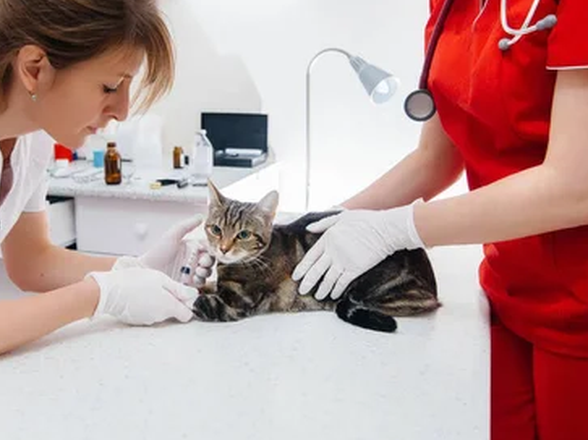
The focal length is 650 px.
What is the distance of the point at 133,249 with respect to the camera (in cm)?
216

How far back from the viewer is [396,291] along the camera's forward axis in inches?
40.7

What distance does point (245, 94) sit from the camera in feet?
8.67

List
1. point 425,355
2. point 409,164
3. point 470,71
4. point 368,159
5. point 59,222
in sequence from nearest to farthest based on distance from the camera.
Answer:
1. point 425,355
2. point 470,71
3. point 409,164
4. point 59,222
5. point 368,159

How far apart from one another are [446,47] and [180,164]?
62.2 inches

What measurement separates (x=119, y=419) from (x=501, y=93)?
0.69m

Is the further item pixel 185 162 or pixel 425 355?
pixel 185 162

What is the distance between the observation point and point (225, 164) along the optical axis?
247 centimetres

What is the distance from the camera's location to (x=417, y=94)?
1123mm

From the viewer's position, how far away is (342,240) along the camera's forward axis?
1.03 m

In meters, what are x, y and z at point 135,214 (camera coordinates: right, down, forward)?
(-0.53, -0.02, 2.13)

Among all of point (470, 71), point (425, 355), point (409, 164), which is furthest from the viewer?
point (409, 164)

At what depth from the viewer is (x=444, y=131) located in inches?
48.6

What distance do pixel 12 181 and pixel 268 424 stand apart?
69 cm

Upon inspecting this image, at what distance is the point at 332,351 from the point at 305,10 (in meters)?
1.90

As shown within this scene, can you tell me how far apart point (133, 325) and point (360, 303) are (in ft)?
1.14

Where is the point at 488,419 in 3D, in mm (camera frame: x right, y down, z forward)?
(207, 214, 733)

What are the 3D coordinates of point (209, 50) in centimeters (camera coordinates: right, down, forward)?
(-35, -70, 263)

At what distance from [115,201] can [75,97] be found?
1.23 meters

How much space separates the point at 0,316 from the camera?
2.73 ft

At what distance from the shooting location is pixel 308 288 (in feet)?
3.39

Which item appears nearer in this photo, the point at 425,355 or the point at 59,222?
the point at 425,355
